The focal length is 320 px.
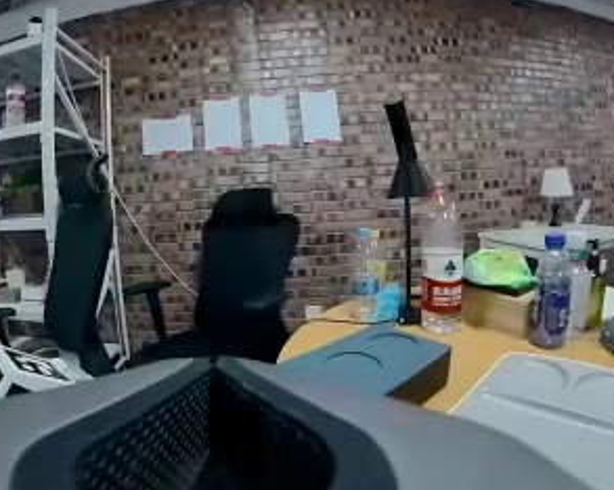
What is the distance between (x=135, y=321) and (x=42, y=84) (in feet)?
4.74

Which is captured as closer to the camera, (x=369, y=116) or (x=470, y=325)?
(x=470, y=325)

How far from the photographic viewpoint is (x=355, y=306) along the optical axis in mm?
818

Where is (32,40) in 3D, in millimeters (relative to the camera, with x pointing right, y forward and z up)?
(-1149, 860, 897)

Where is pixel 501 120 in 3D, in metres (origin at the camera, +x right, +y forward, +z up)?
(1.273, 1.892, 0.736)

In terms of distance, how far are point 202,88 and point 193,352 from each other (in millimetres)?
1398

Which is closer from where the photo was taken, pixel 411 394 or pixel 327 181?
pixel 411 394

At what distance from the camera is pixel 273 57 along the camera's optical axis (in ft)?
5.36

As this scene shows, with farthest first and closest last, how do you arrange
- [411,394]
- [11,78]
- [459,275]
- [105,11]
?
[105,11] → [11,78] → [459,275] → [411,394]

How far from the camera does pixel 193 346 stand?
48.86 inches

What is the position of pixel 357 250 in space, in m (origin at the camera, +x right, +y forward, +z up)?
(0.126, 0.819, -0.014)

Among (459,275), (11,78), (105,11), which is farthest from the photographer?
(105,11)

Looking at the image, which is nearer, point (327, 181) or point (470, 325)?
point (470, 325)

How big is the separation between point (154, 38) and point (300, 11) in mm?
905

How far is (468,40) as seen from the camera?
1.79 meters

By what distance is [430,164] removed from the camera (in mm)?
1864

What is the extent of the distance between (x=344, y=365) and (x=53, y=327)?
1039 mm

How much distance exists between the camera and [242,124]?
1.66 meters

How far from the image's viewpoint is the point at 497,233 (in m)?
1.94

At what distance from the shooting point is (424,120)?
1818 millimetres

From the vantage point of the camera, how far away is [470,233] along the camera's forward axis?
77.41 inches

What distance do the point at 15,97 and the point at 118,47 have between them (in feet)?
2.43

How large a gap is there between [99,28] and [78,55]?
0.44m
